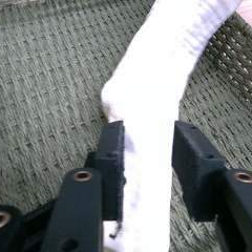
what is distance of the point at column 3, row 9 to the camera
28.8 centimeters

quick q: the point at column 43, row 133 under 30 centimeters from the cam? (yes/no)
yes

Does the camera see the towel near column 159, row 79 at a greater distance than the point at column 187, row 131? (yes/no)
yes

Give me the depth of the point at column 4, row 21.
27.9 centimeters

How far into the scene is the point at column 25, row 33, counting from the camera?
27.4 centimeters

So is the point at column 232, row 216 further from the camera than 4 centimeters, would you say? (yes/no)
yes

Could you estimate how far the point at column 228, row 125 is from the camera?
25.0 centimeters

